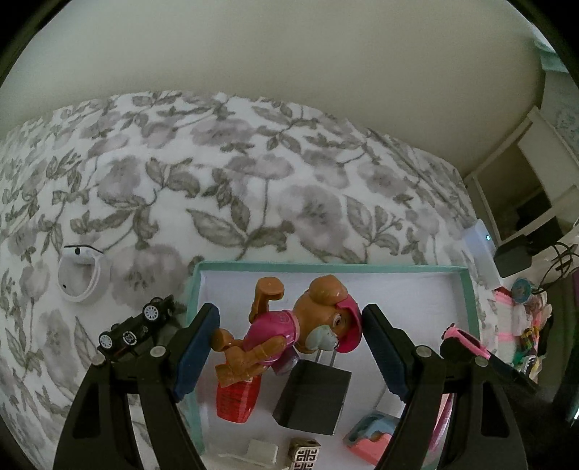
pixel (376, 199) z distance from camera (inches) = 9.5
pixel (210, 150) or the teal tray at (325, 266) in front = teal tray at (325, 266)
pixel (460, 327) z distance from camera (inches) = 7.8
distance camera to pixel (431, 217) (inches) = 10.2
camera-to-pixel (310, 362) distance (inches) = 5.2
the teal tray at (325, 266) ↔ pixel (260, 167) distance (inches) = 5.0
pixel (260, 167) distance from lens (inches) = 8.6
